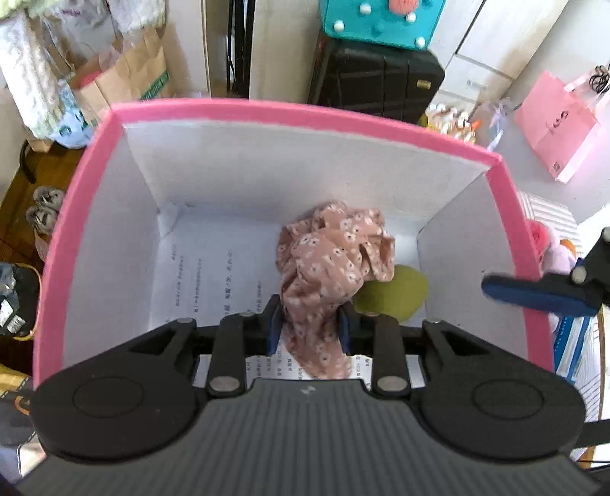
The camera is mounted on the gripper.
Out of the spot at <243, 123> and the spot at <531, 136>, closest to the camera is the spot at <243, 123>.
Looking at the spot at <490, 128> and the spot at <489, 51>, what sits nearer the lens is the spot at <489, 51>.
Depth-wise, the spot at <178, 307> exceeds the spot at <375, 120> by 47 mm.
The segment joining the spot at <123, 250> and the spot at <489, 51> has a length of 1132 mm.
The straight-line distance between the spot at <178, 307> and the spot at <243, 123> is 117 mm.
A string stretched from the spot at <531, 136> to the spot at <490, 128> would measure 242 mm.
From where the picture was taken, the spot at <123, 250> is about 118 mm away.
